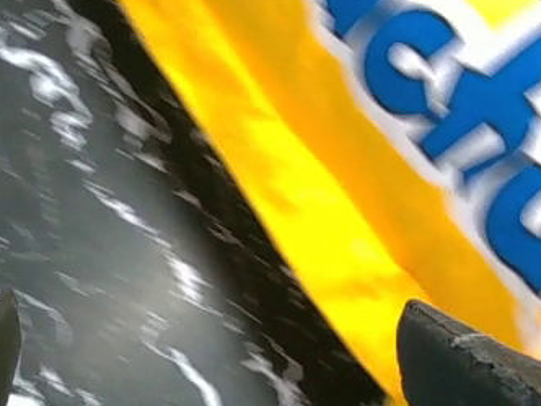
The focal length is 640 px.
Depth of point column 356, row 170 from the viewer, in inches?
Depth: 12.1in.
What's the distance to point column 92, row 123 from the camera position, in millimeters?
Point column 92, row 123 sits about 414mm away.
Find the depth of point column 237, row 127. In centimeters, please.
Roughly 33.2cm from the viewpoint.
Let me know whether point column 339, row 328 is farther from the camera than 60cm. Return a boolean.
False
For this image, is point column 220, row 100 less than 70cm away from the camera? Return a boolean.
True
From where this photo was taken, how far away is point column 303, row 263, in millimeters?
It's 316mm away.
